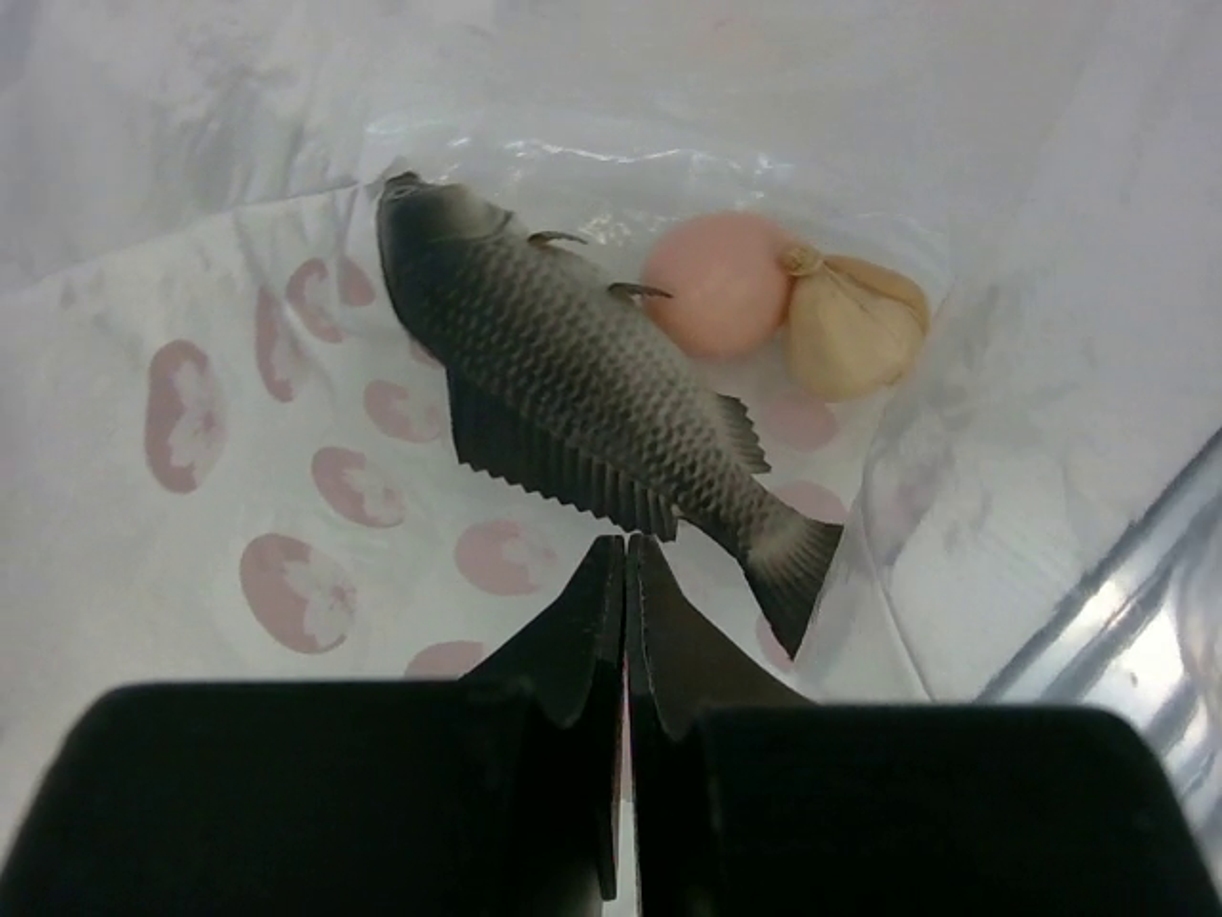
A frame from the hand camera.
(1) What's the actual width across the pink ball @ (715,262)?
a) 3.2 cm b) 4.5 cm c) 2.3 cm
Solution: b) 4.5 cm
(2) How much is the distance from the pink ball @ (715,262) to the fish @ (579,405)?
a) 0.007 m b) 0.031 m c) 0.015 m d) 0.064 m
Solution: d) 0.064 m
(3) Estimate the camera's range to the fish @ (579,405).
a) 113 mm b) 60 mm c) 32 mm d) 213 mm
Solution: d) 213 mm
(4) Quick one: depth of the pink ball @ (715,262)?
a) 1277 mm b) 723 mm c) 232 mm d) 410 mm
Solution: c) 232 mm
